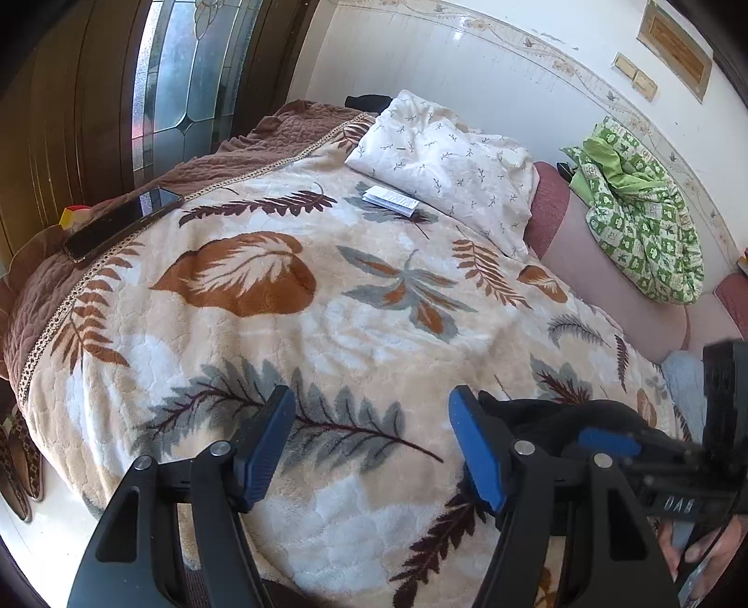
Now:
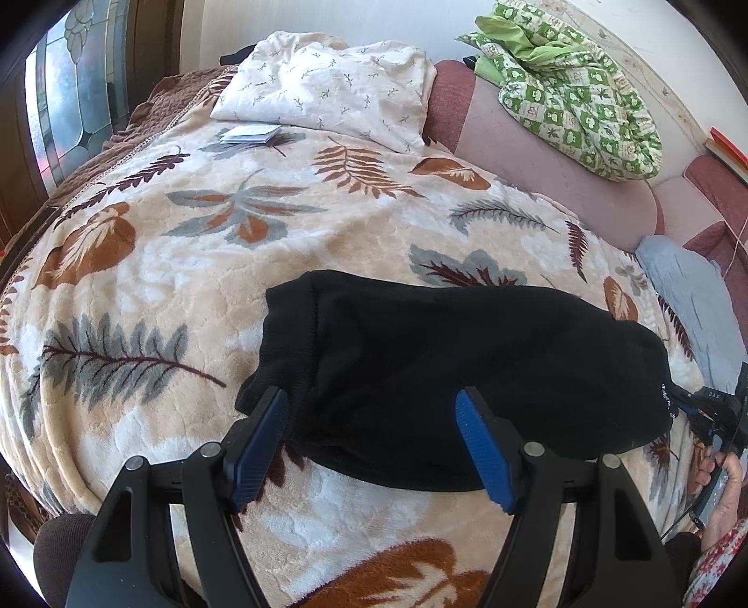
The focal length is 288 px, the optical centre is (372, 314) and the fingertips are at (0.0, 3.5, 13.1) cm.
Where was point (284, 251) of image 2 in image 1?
[469, 350]
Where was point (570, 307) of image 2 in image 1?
[625, 417]
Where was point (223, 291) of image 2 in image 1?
[435, 378]
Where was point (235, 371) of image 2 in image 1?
[449, 450]
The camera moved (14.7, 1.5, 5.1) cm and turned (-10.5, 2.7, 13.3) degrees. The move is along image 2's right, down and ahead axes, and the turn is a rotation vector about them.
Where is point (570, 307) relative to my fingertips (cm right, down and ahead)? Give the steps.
Match in image 1: (625, 417)
Lens distortion: too large to triangulate
Estimated depth ~ 23.1 cm
Right of the camera ~ 19.2 cm
Down from the camera ~ -0.7 cm
From the fingertips = (right, down, depth) - fingertips = (19.2, -0.7, 23.1) - (0.0, 3.5, 13.1) = (19.2, -4.2, 10.0) cm
Between the fingers? no
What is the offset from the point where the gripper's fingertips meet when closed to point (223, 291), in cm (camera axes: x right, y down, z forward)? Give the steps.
Match in image 1: (435, 378)
Lens distortion: too large to triangulate
Estimated depth ~ 17.9 cm
Right of the camera ~ -10.3 cm
Down from the camera ~ -1.6 cm
From the fingertips = (right, down, depth) - fingertips = (-10.3, -1.6, 17.9) - (0.0, 3.5, 13.1) = (-10.3, -5.1, 4.8) cm
Between the fingers? no
